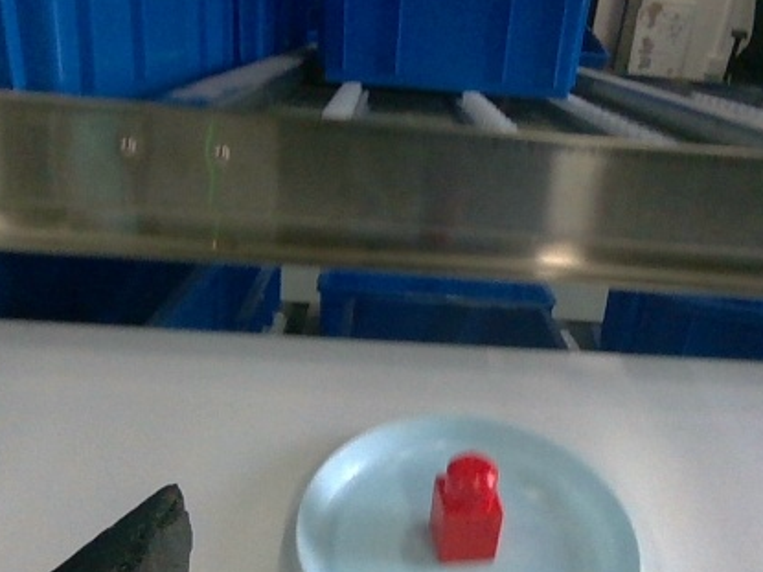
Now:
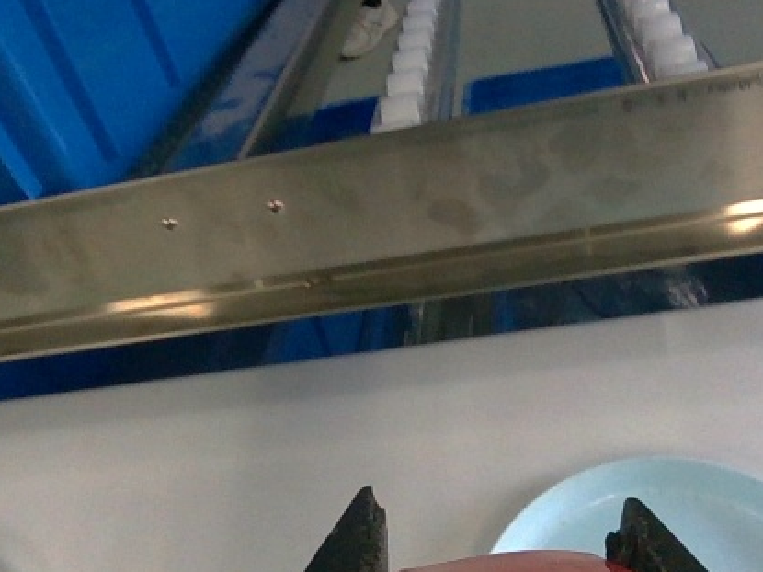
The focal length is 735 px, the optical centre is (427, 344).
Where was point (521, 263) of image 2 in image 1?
[395, 255]
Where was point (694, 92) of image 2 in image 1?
[537, 143]
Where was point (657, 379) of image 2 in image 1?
[479, 384]
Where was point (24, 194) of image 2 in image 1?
[13, 86]
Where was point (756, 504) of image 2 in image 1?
[543, 459]
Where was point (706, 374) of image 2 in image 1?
[516, 386]
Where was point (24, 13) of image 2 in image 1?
out of view
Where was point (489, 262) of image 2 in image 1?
[372, 247]
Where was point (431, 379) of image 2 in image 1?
[294, 359]
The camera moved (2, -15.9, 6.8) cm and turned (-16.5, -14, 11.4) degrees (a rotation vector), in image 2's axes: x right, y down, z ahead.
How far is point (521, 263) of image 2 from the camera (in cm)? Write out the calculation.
Match in image 1: (395, 255)
Lens distortion: small
Without the rotation = (395, 255) rotated by (16.5, 14, -11.4) degrees = (540, 13)
Parallax in y = 13 - 263 = -250 px
Pixels from centre = 13 - 344 = -331 px
Depth = (focal length * move down - pixels from centre * move ahead) / parallax = (735 * (-15.9) - (-331) * 6.8) / (-250) = (-11686.5 - (-2250.8)) / (-250) = -9435.7 / (-250) = 37.7 cm
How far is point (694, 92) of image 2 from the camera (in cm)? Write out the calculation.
Match in image 1: (537, 143)
Lens distortion: small
Without the rotation = (537, 143) rotated by (16.5, 14, -11.4) degrees = (686, -179)
Parallax in y = -179 - 92 = -271 px
Pixels from centre = -179 - 344 = -523 px
Depth = (focal length * move down - pixels from centre * move ahead) / parallax = (735 * (-15.9) - (-523) * 6.8) / (-271) = (-11686.5 - (-3556.4)) / (-271) = -8130.1 / (-271) = 30.0 cm
